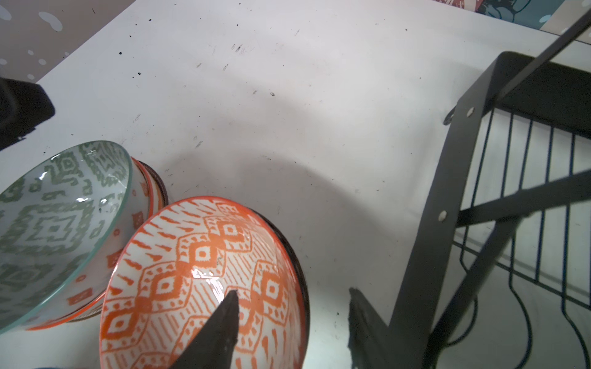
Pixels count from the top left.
**Is the round green-and-white patterned ceramic bowl at 58,223 more distant from the camera than 9 centimetres? Write 1 for yes and 0 for no.**
1

**I'd like to know the distance between the spot at 321,22 and the round green-and-white patterned ceramic bowl at 58,223. Answer in cm.**
37.6

**Next: depth of the spot at 321,22 minus depth of the spot at 164,197. Answer in cm.**
14.2

